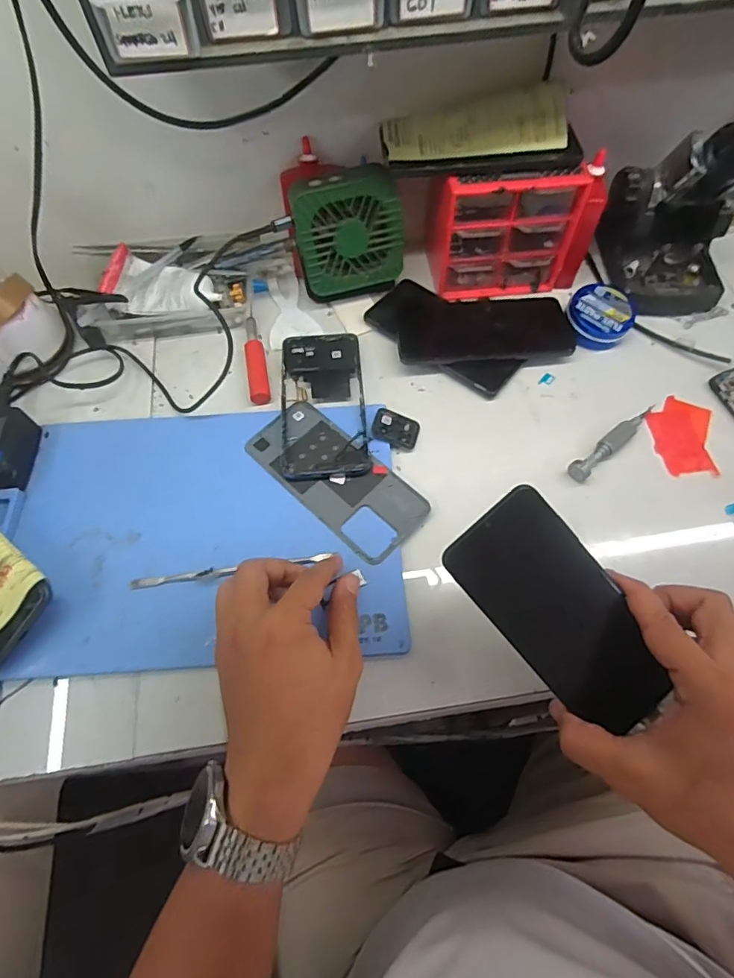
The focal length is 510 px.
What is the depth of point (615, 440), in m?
0.435
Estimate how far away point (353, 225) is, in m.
0.468
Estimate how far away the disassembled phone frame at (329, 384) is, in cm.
47.0
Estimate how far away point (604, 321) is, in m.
0.487
